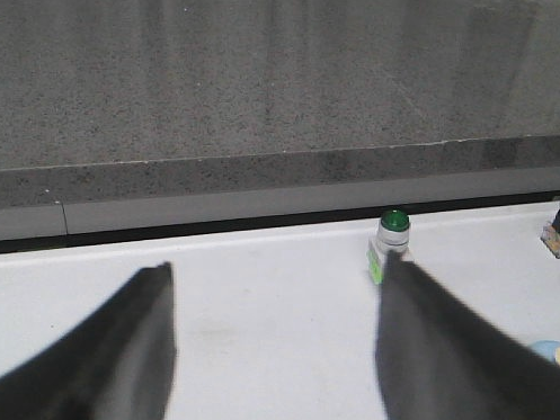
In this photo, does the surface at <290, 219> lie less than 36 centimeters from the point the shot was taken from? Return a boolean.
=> false
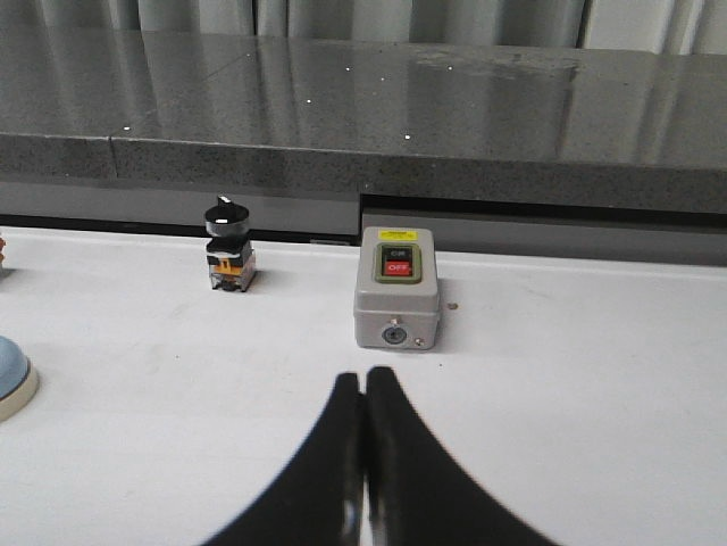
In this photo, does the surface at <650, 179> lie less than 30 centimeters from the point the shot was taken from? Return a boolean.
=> false
